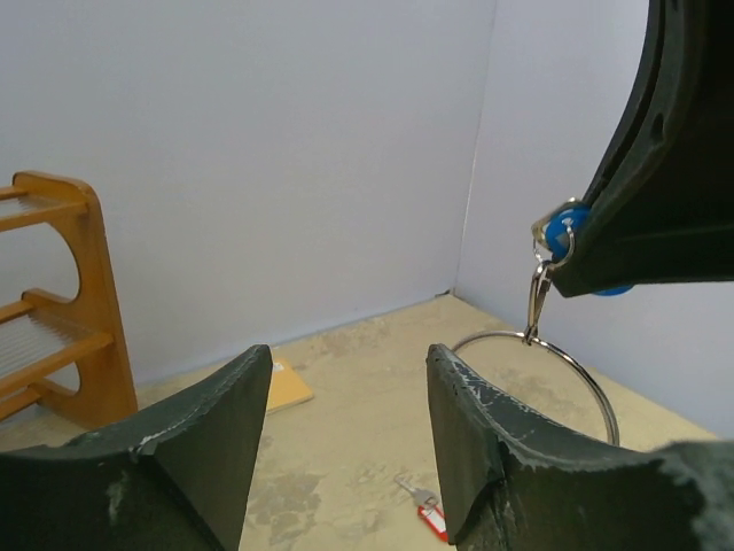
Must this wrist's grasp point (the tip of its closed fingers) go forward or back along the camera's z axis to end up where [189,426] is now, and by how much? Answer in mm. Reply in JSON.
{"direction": "back", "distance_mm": 69}

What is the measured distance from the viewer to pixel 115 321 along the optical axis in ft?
1.446

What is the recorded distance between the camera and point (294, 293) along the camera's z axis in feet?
2.506

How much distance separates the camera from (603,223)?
0.488ft

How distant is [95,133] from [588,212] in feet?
1.839

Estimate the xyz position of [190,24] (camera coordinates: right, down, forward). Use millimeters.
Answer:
(-220, -308, 533)

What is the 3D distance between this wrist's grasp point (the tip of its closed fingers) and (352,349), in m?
0.600

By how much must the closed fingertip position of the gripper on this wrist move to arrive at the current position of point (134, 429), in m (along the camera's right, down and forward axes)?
(-0.033, 0.001, -0.072)

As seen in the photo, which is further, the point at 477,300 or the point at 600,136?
the point at 477,300

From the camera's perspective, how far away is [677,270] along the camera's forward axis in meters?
0.153

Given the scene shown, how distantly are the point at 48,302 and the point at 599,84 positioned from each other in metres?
0.797

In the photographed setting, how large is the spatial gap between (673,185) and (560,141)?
0.685 metres

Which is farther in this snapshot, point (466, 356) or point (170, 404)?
point (466, 356)

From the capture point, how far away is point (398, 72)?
28.59 inches

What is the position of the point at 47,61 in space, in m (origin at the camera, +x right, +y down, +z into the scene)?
(-0.346, -0.232, 0.470)

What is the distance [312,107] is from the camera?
0.662 meters

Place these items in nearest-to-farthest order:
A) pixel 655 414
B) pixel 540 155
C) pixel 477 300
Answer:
pixel 655 414 → pixel 540 155 → pixel 477 300

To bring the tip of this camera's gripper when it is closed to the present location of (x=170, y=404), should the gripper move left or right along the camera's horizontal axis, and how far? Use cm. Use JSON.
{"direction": "left", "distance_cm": 3.3}

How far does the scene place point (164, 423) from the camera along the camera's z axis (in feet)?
0.263

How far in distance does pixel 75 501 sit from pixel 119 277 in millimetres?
621

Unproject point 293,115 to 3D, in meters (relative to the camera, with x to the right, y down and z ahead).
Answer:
(-0.117, -0.239, 0.650)

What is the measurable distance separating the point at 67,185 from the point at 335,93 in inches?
16.00

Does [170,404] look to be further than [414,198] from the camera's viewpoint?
No

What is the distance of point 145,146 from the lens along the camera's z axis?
1.818 feet

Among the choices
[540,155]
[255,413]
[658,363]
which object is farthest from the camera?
[540,155]

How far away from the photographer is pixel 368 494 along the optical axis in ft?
1.572

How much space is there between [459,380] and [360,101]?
669 mm
